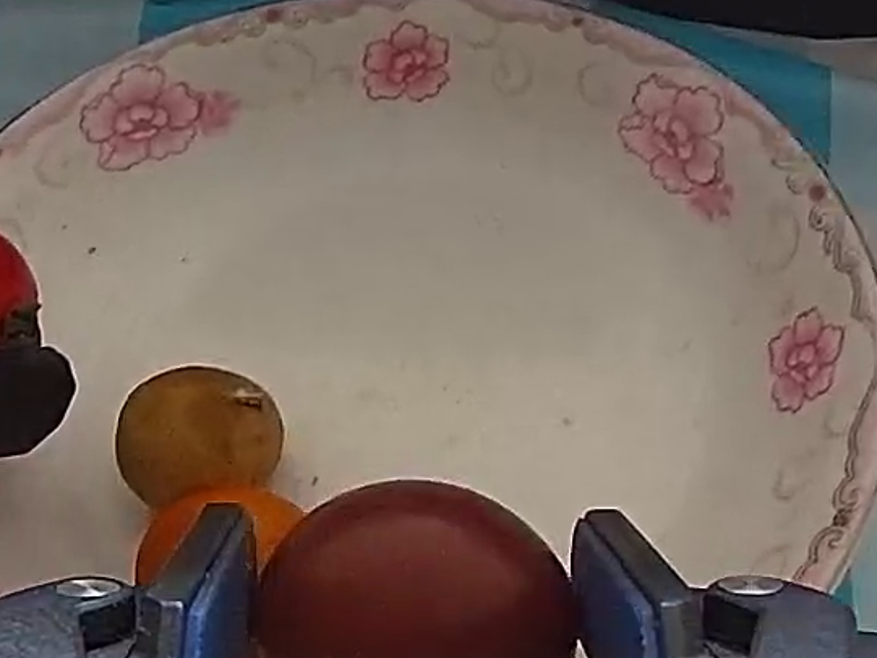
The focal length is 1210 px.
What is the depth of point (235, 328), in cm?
23.6
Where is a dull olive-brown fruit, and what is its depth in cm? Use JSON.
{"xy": [192, 428], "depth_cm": 19.5}
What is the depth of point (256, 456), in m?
0.198
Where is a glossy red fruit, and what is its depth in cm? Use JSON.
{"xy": [409, 618], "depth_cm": 12.0}
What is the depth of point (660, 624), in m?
0.101
